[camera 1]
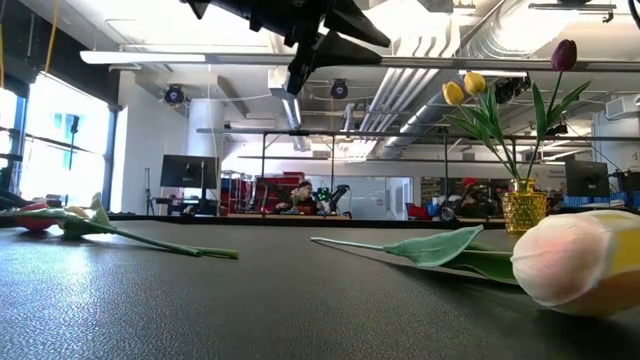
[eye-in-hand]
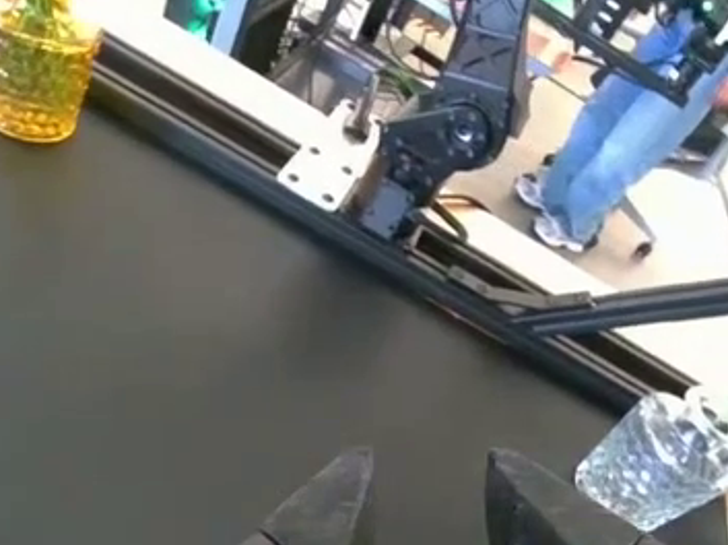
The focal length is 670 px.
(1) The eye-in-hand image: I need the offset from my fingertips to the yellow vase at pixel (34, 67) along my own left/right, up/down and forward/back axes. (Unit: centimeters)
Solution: 21.6 to the left, 8.9 up, 33.5 forward
